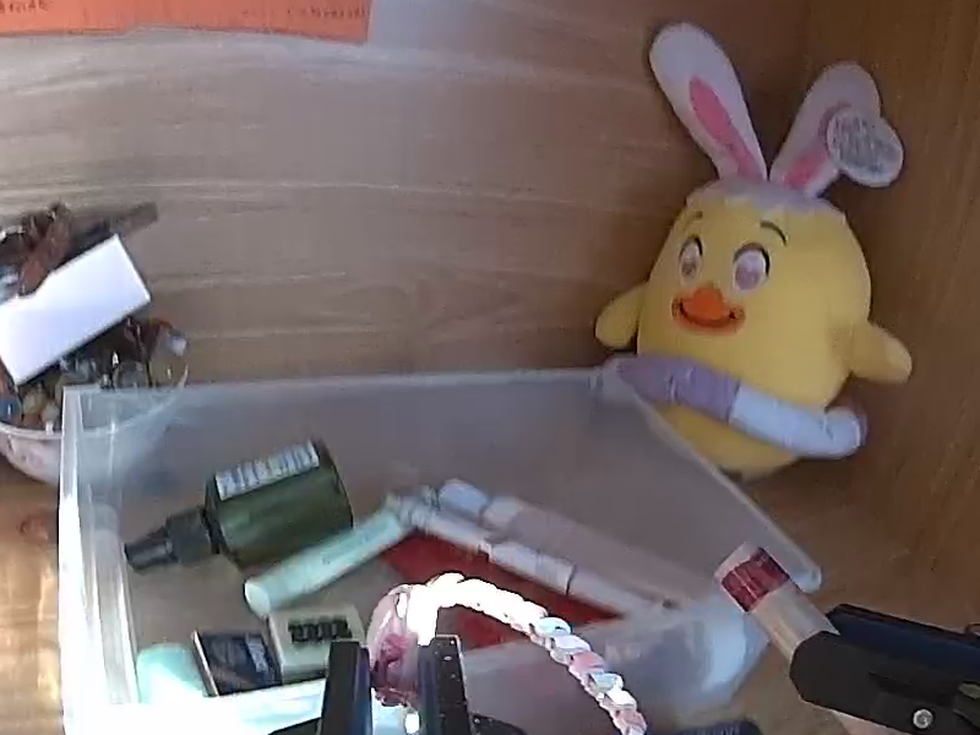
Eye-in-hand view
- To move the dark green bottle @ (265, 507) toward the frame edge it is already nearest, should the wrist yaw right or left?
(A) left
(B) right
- B
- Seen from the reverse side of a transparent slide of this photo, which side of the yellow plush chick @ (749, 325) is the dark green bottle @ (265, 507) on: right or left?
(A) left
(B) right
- B
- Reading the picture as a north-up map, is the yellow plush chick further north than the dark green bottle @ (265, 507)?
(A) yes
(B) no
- A
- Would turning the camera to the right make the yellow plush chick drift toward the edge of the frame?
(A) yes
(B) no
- B
